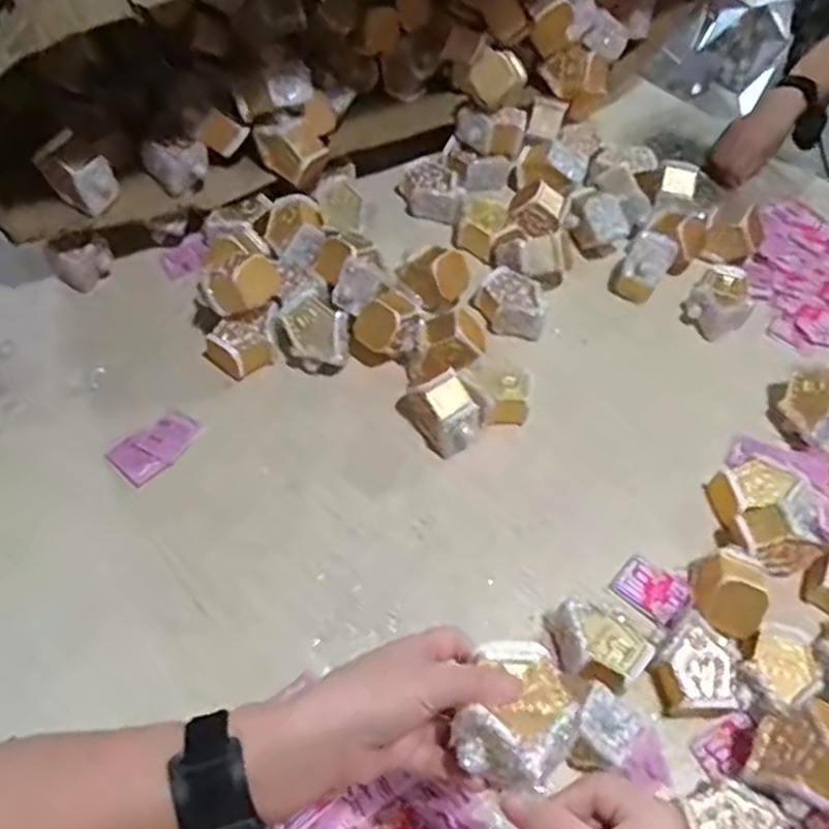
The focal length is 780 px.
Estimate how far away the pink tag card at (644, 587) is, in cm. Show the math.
Opposite edges: (623, 565), (684, 609)
Physical size ≈ 7.2 cm
Apparent size = √((684 - 623)² + (609 - 565)²) = 75 px
Distance = focal length × physical size / apparent size = 780 × 7.2 / 75 = 74.9 cm
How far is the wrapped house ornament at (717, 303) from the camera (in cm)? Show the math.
Opposite edges: (745, 272), (696, 330)
Physical size ≈ 9.0 cm
Apparent size = √((745 - 696)² + (330 - 272)²) = 76 px
Distance = focal length × physical size / apparent size = 780 × 9.0 / 76 = 92.4 cm
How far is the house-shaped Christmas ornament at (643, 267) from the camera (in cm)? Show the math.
Opposite edges: (664, 234), (623, 299)
Physical size ≈ 9.2 cm
Apparent size = √((664 - 623)² + (299 - 234)²) = 77 px
Distance = focal length × physical size / apparent size = 780 × 9.2 / 77 = 93.2 cm
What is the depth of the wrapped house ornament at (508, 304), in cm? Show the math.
Opposite edges: (470, 303), (545, 303)
Physical size ≈ 8.7 cm
Apparent size = 545 - 470 = 75 px
Distance = focal length × physical size / apparent size = 780 × 8.7 / 75 = 90.5 cm
